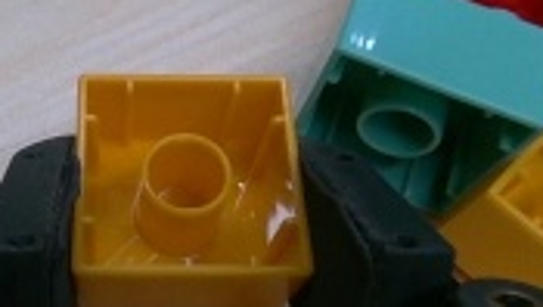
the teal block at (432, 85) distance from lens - 0.104 meters
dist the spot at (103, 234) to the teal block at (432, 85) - 0.052 meters
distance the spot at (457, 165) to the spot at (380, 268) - 0.050 meters
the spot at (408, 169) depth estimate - 0.106 meters
